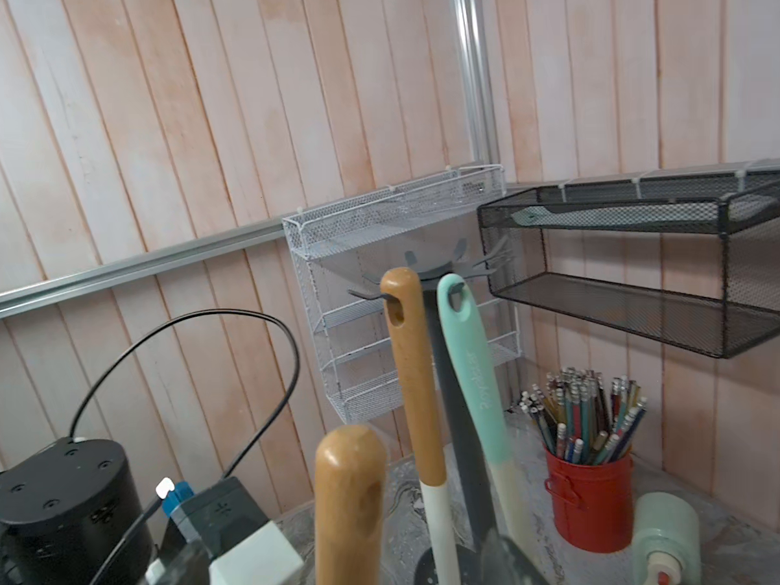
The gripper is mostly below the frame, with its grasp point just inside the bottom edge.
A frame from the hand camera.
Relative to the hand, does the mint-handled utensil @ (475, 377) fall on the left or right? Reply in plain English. Aligning the TCP with the mint-handled utensil @ (475, 377) requires a shift to the right.
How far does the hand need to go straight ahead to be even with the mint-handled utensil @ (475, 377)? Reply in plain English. Only counting the approach direction, the mint-handled utensil @ (475, 377) is forward of the fingertip plane by 13.5 centimeters.
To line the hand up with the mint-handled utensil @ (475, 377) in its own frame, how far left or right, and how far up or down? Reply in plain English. To center the mint-handled utensil @ (475, 377) on the tool axis, the gripper moves 6.5 centimeters to the right and 4.5 centimeters down.
